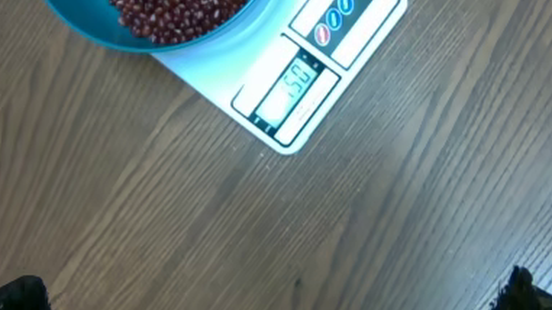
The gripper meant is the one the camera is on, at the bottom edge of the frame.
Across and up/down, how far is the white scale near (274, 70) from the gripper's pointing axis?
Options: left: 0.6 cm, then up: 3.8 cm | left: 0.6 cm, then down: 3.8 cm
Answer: left: 0.6 cm, then down: 3.8 cm
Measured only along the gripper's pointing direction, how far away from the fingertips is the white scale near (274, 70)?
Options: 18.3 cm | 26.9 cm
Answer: 26.9 cm
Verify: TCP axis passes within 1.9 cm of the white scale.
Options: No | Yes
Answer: No
